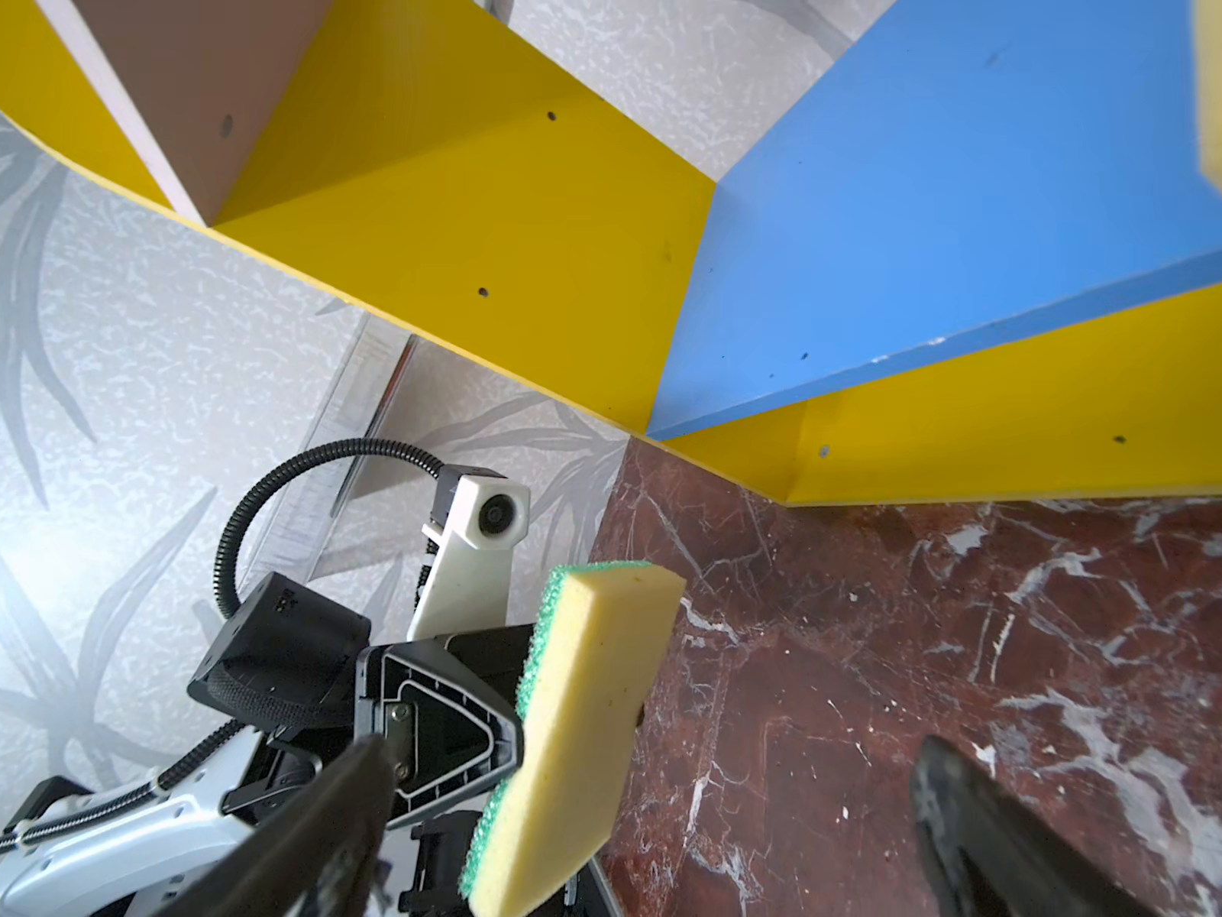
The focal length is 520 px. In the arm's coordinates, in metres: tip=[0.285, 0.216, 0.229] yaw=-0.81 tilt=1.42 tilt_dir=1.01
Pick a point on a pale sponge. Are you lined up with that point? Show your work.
Pale sponge: at (606, 619)
Spot straight below the gripper: (1186, 881)
Offset right in the image ≈ -0.047 m
Offset up in the image ≈ 0.055 m
Image right, in the arm's axes = (cos(yaw), sin(yaw)) = (cos(-0.81), sin(-0.81)) = (0.689, -0.724)
Image up, in the arm's axes = (-sin(yaw), cos(yaw)) = (0.724, 0.689)
Move = offset right · image right + offset up · image up = -0.047 · (0.689, -0.724) + 0.055 · (0.724, 0.689) = (0.007, 0.072) m
Target = tip + move = (0.285, 0.216) + (0.007, 0.072) = (0.292, 0.288) m
Distance to move = √(0.007² + 0.072²) = 0.072 m
Lined up (within 0.02 m)? 0.072 ≥ 0.02, so no
